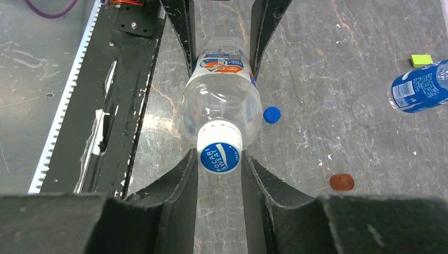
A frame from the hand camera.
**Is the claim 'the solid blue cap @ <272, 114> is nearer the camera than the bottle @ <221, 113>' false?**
yes

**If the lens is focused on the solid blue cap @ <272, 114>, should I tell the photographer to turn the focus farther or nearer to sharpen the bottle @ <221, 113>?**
nearer

